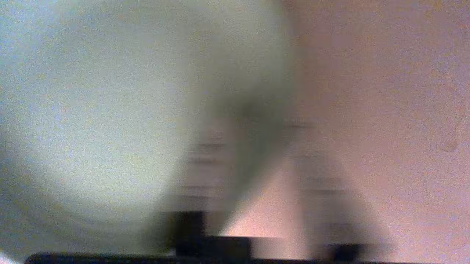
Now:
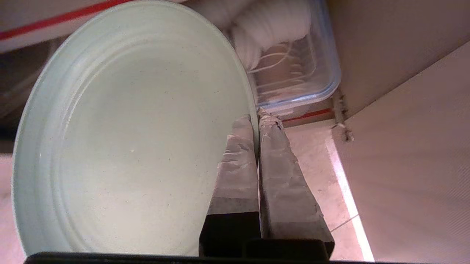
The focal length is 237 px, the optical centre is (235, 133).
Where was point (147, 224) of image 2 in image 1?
out of view
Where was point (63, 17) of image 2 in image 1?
out of view
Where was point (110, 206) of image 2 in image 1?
out of view
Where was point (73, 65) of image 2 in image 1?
out of view
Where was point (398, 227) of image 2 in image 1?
out of view
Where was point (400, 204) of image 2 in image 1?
out of view
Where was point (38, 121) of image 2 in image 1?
out of view
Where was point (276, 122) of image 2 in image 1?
moved
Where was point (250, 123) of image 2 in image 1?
moved
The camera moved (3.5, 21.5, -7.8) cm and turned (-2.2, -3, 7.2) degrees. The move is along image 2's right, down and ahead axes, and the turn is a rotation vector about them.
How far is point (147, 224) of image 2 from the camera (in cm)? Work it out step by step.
Match in image 1: out of view, so can't triangulate
Depth by eye ≈ 17.4 cm
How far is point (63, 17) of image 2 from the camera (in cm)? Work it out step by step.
Match in image 1: out of view, so can't triangulate
Depth by eye ≈ 23.3 cm
